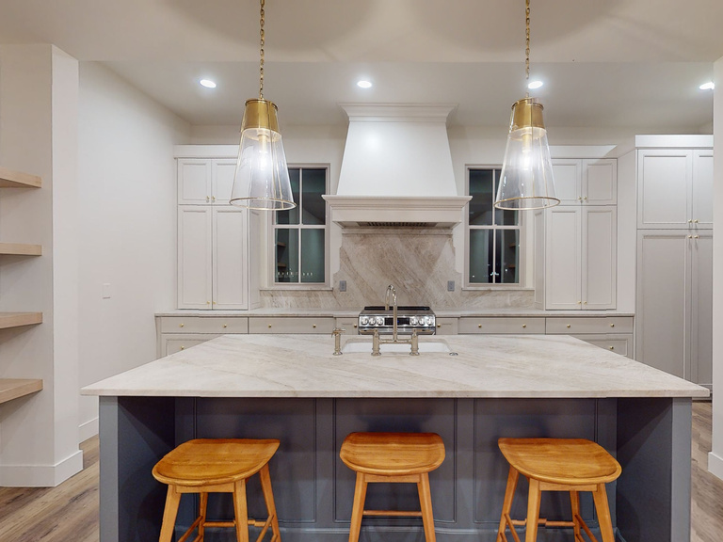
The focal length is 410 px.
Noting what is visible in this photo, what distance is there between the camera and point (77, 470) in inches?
101

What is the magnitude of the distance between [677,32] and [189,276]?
4.10 meters

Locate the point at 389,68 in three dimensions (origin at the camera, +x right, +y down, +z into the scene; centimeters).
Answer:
(21, -148, 297)

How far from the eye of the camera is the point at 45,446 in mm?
2421

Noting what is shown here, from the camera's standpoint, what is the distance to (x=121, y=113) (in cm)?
340

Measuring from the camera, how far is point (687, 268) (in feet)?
10.9

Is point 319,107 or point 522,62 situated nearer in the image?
point 522,62

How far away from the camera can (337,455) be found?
1.74m

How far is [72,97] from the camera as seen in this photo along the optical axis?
259cm

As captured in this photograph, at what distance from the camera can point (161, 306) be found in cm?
390

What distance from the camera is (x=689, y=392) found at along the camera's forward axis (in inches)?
49.3

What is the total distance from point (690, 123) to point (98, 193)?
5330mm

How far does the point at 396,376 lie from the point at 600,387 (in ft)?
2.28

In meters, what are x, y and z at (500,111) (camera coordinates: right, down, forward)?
(1.30, -1.48, 3.68)

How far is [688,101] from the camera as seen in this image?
3322 mm

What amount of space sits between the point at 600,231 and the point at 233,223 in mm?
3510

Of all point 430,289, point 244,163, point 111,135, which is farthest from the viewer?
point 430,289

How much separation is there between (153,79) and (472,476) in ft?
11.8

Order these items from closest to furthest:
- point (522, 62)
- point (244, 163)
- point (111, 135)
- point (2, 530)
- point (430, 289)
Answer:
point (244, 163), point (2, 530), point (522, 62), point (111, 135), point (430, 289)

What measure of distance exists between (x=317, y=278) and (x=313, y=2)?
2816mm

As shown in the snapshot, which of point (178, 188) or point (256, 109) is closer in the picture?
point (256, 109)

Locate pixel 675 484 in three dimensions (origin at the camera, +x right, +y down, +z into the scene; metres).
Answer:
(1.08, 0.73, 1.30)
